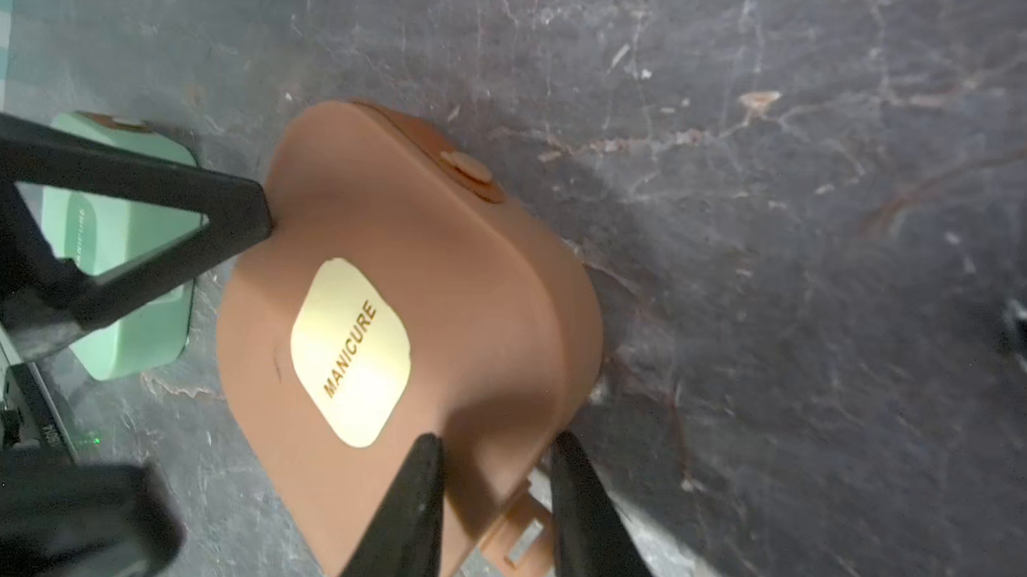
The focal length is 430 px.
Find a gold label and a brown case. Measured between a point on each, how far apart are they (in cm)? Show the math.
Gold label: at (349, 335), depth ≈ 11.8 cm
Brown case: at (401, 230), depth ≈ 10.7 cm
Gap across the image ≈ 3.1 cm
Depth gap = 11.8 - 10.7 = 1.1 cm
Straight-line distance = √(gap across the image² + depth gap²) = √(3.1² + 1.1²) = 3.3 cm
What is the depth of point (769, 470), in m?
0.091
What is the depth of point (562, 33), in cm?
11.4
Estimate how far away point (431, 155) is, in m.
0.109
